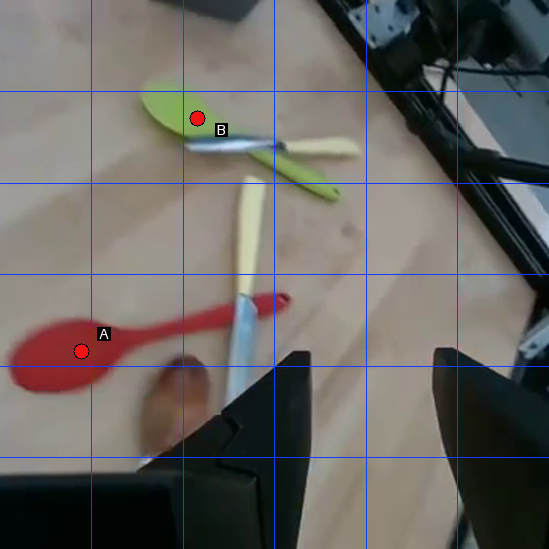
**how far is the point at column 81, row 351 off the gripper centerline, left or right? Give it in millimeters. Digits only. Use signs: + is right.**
-159

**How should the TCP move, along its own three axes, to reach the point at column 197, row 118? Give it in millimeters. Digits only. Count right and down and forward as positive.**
(-115, -42, 334)

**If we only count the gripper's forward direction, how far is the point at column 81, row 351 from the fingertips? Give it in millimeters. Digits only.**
173

